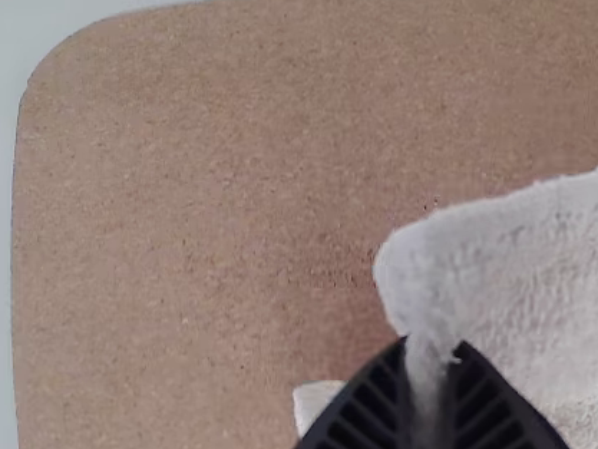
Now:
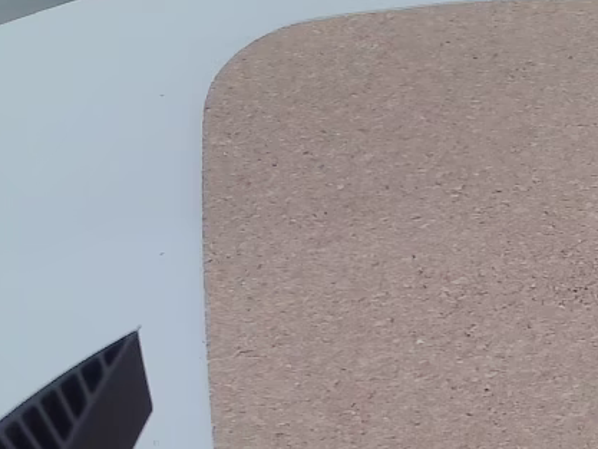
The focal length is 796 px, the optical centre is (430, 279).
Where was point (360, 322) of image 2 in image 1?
[135, 302]
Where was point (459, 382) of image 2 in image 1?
[218, 359]
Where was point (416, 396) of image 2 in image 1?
[180, 372]
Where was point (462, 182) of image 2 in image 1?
[234, 170]
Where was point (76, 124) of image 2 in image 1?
out of view
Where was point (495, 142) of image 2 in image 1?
[268, 130]
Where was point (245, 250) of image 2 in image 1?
[45, 235]
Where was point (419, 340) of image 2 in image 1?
[184, 320]
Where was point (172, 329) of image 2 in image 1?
out of view
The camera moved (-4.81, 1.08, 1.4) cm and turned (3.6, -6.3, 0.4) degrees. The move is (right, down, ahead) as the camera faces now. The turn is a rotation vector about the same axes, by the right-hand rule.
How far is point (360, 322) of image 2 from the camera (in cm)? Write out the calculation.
Same point in image 1: (135, 302)
Lens distortion: too large to triangulate
Estimated depth ~ 23.8 cm
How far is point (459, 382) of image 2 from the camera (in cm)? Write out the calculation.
Same point in image 1: (218, 359)
Lens distortion: too large to triangulate
Estimated depth ~ 23.0 cm
